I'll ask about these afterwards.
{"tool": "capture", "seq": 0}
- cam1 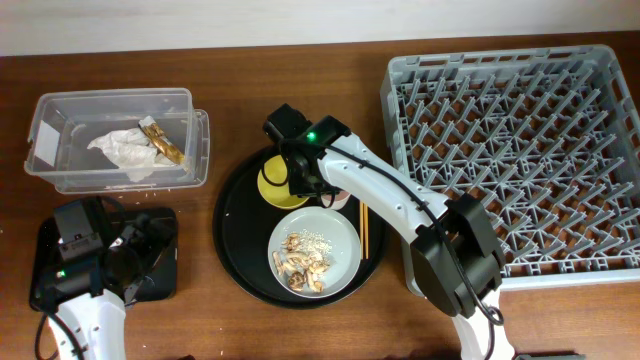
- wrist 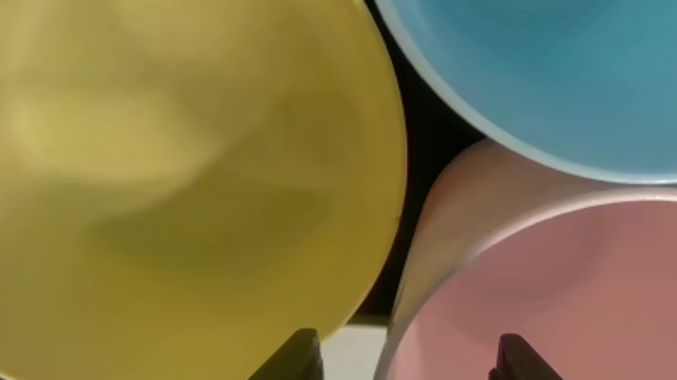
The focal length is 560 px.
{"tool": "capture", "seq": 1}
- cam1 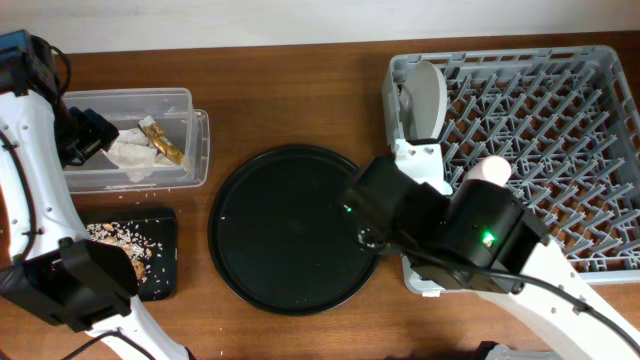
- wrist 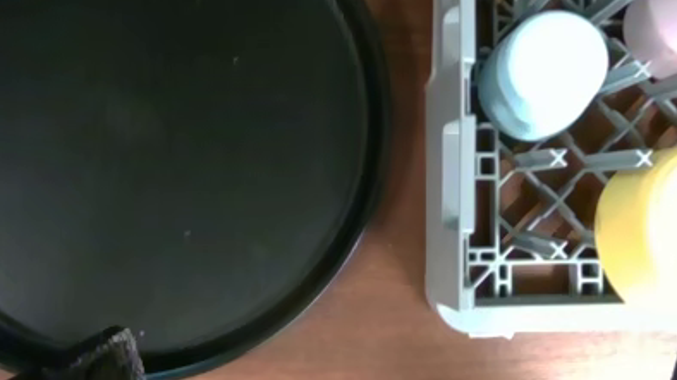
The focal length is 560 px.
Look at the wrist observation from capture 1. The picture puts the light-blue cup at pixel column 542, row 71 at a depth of 299 mm.
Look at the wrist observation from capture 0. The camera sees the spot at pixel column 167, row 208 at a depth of 169 mm.
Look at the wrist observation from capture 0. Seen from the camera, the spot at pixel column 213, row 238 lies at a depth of 168 mm.
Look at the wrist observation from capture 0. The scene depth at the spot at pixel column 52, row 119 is 164 mm.
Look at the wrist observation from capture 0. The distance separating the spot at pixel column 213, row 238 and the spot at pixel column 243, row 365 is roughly 44 mm.
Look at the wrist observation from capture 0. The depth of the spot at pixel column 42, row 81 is 161 mm.
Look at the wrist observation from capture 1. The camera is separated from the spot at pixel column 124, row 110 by 415 mm.
